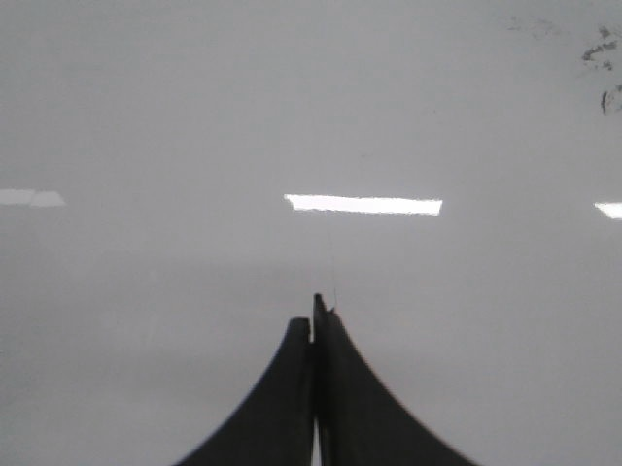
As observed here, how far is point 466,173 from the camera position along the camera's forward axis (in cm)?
31.7

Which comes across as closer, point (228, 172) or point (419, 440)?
point (419, 440)

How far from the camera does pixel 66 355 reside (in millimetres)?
330

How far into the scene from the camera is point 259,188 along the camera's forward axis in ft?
1.05

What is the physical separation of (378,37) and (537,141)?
126mm

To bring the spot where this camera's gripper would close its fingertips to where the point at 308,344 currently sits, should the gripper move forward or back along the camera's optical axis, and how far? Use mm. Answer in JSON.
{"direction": "back", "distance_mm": 19}

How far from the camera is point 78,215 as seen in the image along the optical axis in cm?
32.9

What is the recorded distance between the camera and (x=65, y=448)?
0.33 m

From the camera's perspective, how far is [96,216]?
12.91 inches

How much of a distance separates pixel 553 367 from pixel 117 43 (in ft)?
1.18

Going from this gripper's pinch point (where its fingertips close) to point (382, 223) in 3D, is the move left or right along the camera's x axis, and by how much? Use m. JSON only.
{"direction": "right", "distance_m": 0.046}

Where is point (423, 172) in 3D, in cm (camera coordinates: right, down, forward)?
(7.6, -3.3, 31.7)

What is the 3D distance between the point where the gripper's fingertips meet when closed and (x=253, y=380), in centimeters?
22.1

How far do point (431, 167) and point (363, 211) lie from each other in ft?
0.17

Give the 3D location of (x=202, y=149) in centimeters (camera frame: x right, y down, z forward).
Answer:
(-7.1, -4.8, 32.3)

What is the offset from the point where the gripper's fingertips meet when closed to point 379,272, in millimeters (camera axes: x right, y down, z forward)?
(44, 1, 199)

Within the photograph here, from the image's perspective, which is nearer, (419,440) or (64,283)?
(419,440)

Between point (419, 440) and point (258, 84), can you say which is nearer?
point (419, 440)

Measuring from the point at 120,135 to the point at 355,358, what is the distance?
0.28 metres

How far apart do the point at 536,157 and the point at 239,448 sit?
308 millimetres

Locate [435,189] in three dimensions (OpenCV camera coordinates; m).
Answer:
(0.084, -0.021, 0.316)

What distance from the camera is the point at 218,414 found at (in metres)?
0.32

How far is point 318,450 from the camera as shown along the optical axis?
9.5cm

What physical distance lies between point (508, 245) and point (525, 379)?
0.283ft

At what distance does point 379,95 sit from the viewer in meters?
0.32
